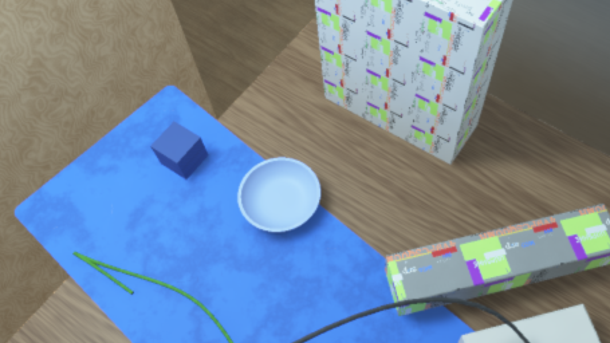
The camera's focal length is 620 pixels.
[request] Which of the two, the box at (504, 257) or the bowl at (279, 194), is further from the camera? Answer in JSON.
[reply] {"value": "bowl"}
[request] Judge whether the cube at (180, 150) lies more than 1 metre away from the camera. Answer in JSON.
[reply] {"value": false}
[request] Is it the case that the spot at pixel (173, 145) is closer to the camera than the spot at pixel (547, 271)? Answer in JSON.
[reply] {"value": false}
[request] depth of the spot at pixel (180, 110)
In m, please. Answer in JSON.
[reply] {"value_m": 0.69}
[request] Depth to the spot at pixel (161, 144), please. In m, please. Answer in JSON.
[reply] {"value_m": 0.63}
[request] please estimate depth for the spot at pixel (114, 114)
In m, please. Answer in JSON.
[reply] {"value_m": 1.07}
